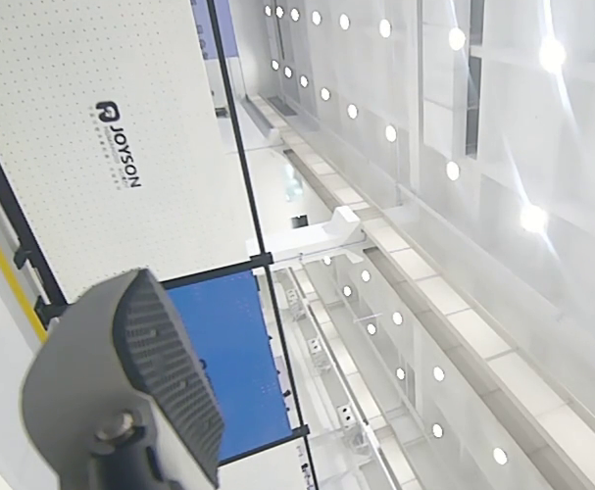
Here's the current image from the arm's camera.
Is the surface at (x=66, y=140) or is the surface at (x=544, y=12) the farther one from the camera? surface at (x=544, y=12)
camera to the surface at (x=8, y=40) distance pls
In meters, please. 2.07
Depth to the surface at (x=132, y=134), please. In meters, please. 2.27
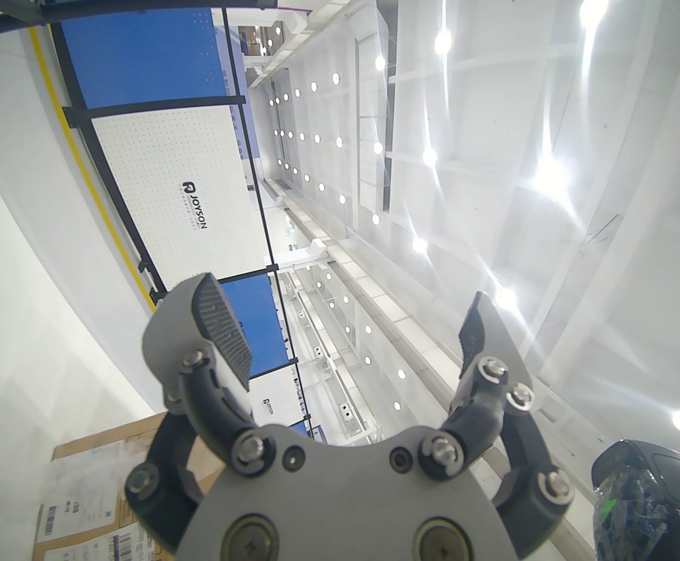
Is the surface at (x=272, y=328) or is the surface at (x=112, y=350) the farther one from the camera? surface at (x=272, y=328)
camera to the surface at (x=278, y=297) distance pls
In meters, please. 2.88
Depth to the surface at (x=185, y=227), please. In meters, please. 2.13
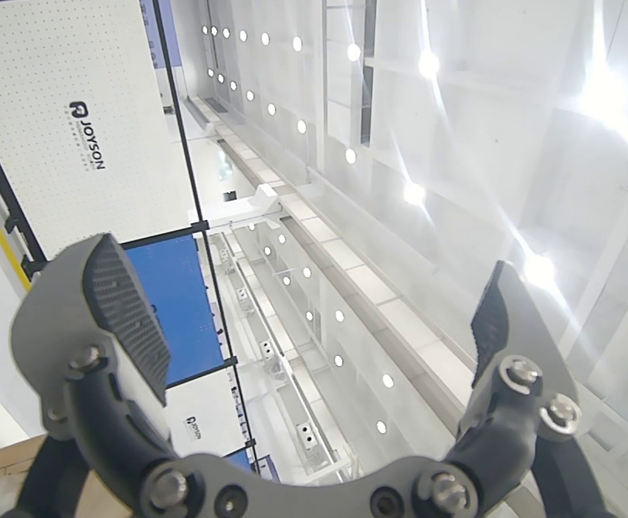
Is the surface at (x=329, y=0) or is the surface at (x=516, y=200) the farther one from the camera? surface at (x=329, y=0)
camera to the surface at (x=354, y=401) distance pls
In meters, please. 6.70
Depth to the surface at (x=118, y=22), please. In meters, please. 1.80
